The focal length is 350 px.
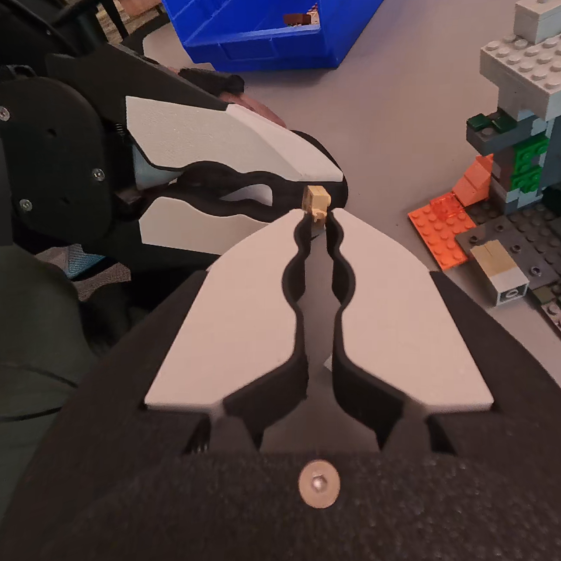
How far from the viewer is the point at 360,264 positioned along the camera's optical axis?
3.78 inches

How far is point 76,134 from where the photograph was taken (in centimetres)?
14.8

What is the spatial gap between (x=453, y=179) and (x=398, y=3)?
29.9 cm

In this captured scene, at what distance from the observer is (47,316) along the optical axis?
222 millimetres

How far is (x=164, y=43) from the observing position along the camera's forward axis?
0.59m

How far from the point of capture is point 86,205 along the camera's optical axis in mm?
166

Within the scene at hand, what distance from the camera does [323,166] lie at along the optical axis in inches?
5.67

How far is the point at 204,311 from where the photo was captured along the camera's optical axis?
87 millimetres

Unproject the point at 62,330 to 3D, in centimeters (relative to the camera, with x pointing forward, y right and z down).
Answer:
(22.0, -12.0, 2.3)

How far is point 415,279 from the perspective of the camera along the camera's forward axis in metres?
0.09

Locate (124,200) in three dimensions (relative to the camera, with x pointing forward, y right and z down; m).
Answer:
(0.166, -0.069, -0.039)

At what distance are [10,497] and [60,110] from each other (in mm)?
158

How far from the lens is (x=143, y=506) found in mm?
54

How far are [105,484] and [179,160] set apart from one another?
0.394 feet

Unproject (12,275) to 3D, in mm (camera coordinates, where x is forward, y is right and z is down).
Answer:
(230, -155, -8)
